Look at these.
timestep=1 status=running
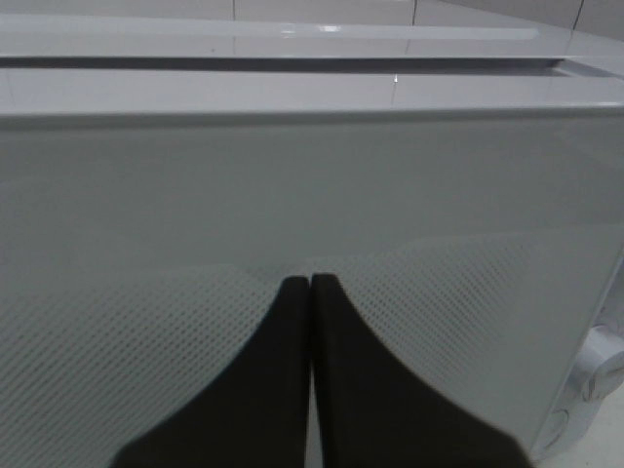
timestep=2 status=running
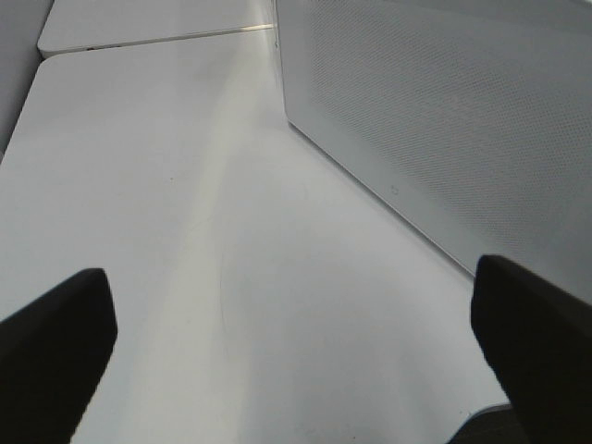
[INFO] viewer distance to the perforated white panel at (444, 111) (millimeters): 325
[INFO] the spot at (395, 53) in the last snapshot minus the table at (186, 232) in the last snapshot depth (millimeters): -117
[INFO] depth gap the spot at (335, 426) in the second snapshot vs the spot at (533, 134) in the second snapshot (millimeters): 56
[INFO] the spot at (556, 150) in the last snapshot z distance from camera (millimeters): 266
